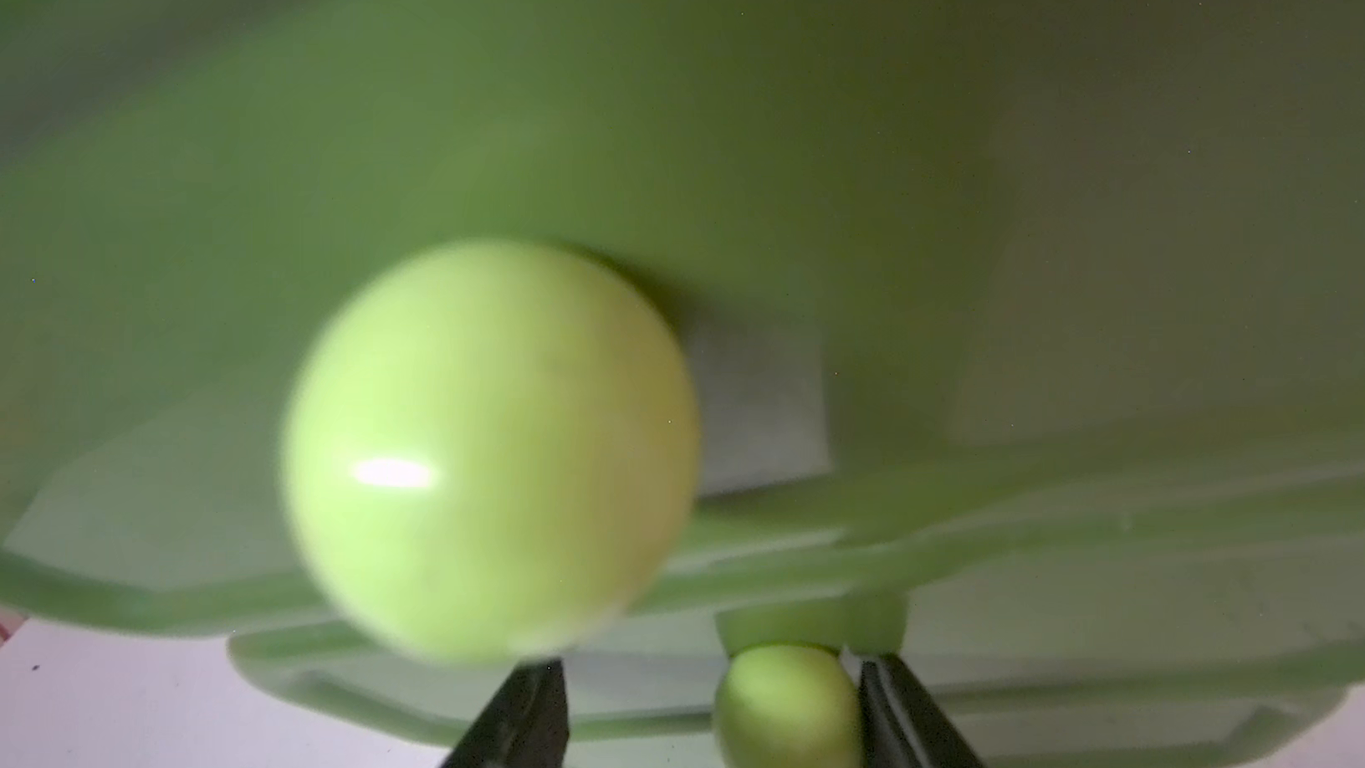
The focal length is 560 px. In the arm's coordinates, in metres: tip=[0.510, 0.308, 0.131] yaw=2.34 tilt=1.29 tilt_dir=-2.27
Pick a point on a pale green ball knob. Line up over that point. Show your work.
Pale green ball knob: at (784, 697)
Spot straight below the gripper: (728, 692)
Error right in the image ≈ 0.011 m
Error up in the image ≈ -0.005 m
Image right, in the arm's axes = (cos(yaw), sin(yaw)) = (cos(2.34), sin(2.34)) = (-0.696, 0.718)
Image up, in the arm's axes = (-sin(yaw), cos(yaw)) = (-0.718, -0.696)
Move = error right × image right + error up × image up = 0.011 × (-0.696, 0.718) + (-0.005) × (-0.718, -0.696) = (-0.004, 0.011) m
Target = tip + move = (0.510, 0.308) + (-0.004, 0.011) = (0.506, 0.319) m
Length of the move = √((-0.004)² + 0.011²) = 0.012 m
Lined up already (within 0.02 m)? 0.012 < 0.02, so yes
